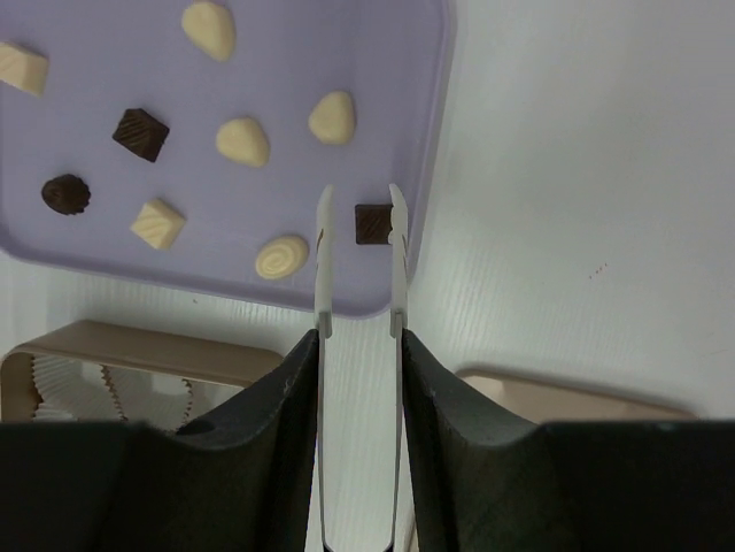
From the camera's point of view, is the spot at [275, 112] more than 200 millimeters away?
yep
From the camera's point of view, is the tray at [92, 259] more than 700 millimeters away?
nope
From the camera's point of view, is the spot at [520, 250] more than 100 millimeters away?
yep
From the camera's point of view, is the spot at [348, 323] more than 400 millimeters away?
nope
